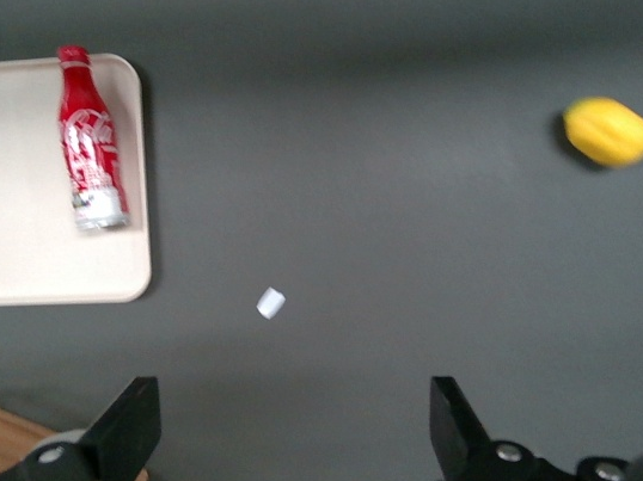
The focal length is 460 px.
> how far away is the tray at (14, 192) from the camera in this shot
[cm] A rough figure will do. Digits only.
51
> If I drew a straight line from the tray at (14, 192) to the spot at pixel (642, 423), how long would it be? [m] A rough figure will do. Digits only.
0.73
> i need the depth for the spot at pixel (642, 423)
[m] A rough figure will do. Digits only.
0.49
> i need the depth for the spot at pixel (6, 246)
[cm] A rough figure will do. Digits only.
52
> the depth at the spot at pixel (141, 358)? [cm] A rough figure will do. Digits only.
51
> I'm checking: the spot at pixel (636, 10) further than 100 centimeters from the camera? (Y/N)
N
